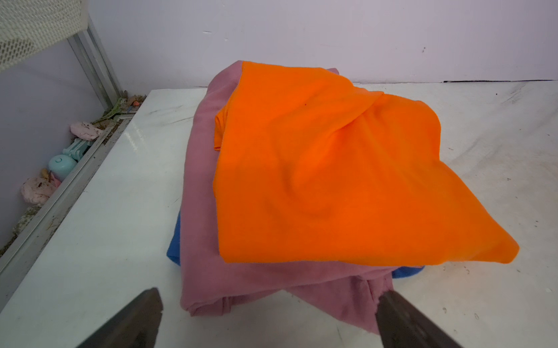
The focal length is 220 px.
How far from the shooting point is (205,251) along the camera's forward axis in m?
0.145

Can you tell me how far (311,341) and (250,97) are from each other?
0.172 meters

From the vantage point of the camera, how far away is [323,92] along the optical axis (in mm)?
188

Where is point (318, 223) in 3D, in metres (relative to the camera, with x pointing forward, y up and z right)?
(0.127, -0.026, 0.022)

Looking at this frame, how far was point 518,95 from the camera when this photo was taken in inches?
15.48

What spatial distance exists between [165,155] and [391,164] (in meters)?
0.253

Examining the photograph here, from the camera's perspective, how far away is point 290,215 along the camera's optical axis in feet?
0.425

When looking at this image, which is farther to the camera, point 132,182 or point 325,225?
point 132,182

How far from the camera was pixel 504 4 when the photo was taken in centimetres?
34.9

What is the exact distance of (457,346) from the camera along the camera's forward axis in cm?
6.7

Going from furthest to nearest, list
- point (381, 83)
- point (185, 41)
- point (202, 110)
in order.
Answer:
point (381, 83) → point (185, 41) → point (202, 110)

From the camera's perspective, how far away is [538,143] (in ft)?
0.999

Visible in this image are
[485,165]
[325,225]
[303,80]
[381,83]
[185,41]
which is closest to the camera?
[325,225]

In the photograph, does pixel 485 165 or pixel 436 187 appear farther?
pixel 485 165

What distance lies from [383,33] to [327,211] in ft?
1.174

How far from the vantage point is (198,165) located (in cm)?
18.7

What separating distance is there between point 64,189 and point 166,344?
0.232 meters

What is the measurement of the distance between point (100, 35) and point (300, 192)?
1.399 ft

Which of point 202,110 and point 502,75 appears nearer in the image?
point 202,110

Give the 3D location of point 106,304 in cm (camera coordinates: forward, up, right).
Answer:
(16.6, -9.3, -13.2)

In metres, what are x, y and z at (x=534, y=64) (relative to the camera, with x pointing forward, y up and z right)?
(0.411, 0.181, 0.450)

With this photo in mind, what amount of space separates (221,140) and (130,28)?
1.026ft

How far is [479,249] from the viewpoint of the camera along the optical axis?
15.0cm
